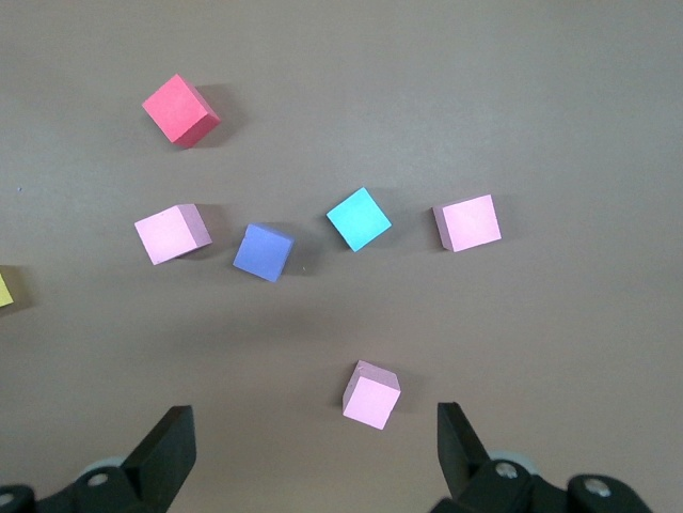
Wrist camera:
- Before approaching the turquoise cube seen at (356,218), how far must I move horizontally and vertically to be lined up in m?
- 0.031 m to the right and 0.068 m up.
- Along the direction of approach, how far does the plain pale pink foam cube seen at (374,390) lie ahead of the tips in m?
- Approximately 0.370 m.
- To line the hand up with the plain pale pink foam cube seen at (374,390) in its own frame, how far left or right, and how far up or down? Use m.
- 0.055 m to the right and 0.161 m down.
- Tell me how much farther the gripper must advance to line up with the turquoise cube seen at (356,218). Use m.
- Approximately 0.367 m.
